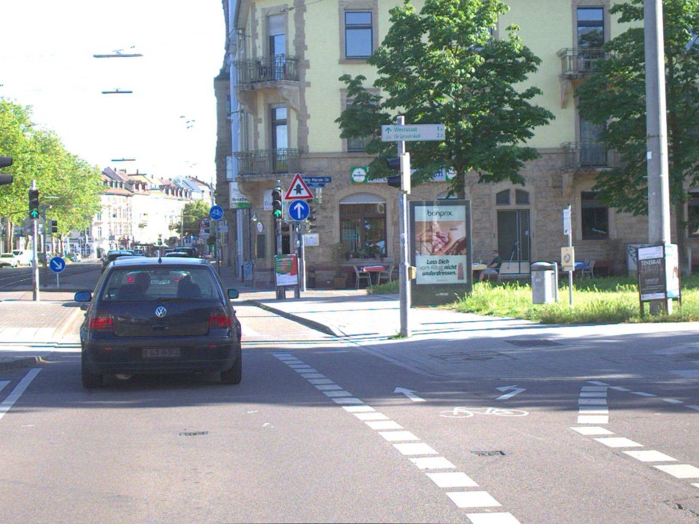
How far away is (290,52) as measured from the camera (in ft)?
206

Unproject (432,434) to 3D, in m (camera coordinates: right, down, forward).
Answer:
(0.65, 1.35, 11.79)

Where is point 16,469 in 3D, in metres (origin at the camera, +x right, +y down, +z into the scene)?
(-2.29, 1.42, 10.27)

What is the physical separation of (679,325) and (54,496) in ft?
54.0

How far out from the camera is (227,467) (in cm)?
1026

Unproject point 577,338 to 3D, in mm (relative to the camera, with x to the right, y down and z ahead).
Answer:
(3433, 1142, 22569)

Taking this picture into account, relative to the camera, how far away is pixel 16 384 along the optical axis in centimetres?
1689

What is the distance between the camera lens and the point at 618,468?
10038mm

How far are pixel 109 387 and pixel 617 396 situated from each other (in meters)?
5.16

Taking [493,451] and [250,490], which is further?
[493,451]

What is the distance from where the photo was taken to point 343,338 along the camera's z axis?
25.4 m

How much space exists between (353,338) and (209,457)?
46.9ft

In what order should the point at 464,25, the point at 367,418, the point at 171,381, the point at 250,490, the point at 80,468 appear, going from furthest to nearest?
the point at 464,25 → the point at 171,381 → the point at 367,418 → the point at 80,468 → the point at 250,490

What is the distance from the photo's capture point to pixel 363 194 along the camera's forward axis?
5718 cm

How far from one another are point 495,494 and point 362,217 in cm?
4858

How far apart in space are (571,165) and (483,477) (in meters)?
48.7

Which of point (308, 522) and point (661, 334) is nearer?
point (308, 522)

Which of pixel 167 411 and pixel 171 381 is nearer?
pixel 167 411

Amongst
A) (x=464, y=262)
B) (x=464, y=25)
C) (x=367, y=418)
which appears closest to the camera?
(x=367, y=418)

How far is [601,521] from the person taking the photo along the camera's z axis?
8212 millimetres

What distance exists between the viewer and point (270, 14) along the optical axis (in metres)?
58.5

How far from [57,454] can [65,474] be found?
1.04m

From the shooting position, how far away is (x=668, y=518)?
813cm
